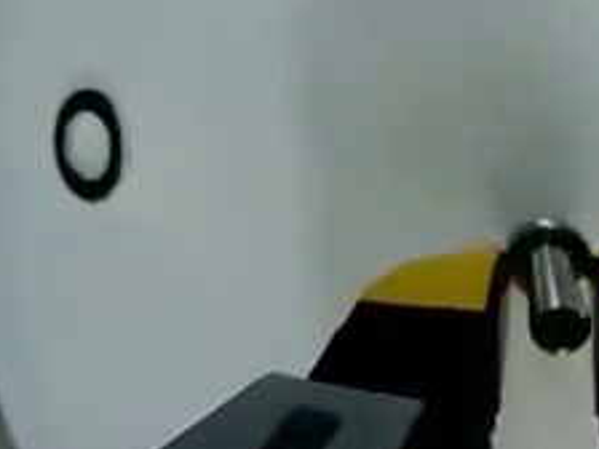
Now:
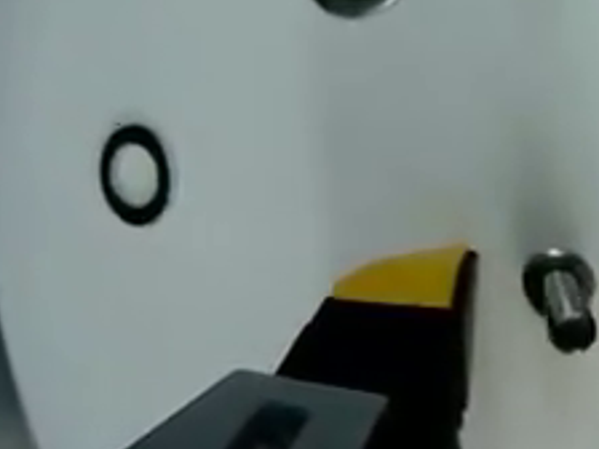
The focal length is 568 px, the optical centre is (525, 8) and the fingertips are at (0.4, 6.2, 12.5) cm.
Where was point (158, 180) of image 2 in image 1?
[110, 149]
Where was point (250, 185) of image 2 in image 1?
[208, 153]
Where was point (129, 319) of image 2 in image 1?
[91, 301]
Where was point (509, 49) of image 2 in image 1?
out of view
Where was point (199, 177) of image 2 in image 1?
[155, 147]
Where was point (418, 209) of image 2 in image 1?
[392, 179]
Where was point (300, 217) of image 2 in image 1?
[263, 188]
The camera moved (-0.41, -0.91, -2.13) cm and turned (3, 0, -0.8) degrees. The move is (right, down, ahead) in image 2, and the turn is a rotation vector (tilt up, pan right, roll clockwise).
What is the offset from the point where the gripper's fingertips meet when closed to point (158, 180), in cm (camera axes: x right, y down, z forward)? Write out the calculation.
Same point in image 1: (110, 149)
Lens distortion: too large to triangulate
Estimated depth ≈ 15.8 cm
Right of the camera ≈ -12.5 cm
Down from the camera ≈ 5.9 cm
From the fingertips = (right, down, depth) − fingertips = (-12.5, 5.9, 15.8) − (0.4, 6.2, 12.5) = (-12.9, -0.3, 3.3) cm
Would the fingertips close on that exact spot? no
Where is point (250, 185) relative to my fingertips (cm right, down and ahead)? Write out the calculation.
Same point in image 1: (208, 153)
Lens distortion: too large to triangulate
Estimated depth ≈ 15.9 cm
Right of the camera ≈ -8.7 cm
Down from the camera ≈ 5.6 cm
From the fingertips = (right, down, depth) − fingertips = (-8.7, 5.6, 15.9) − (0.4, 6.2, 12.5) = (-9.1, -0.6, 3.4) cm
Would the fingertips close on that exact spot? no
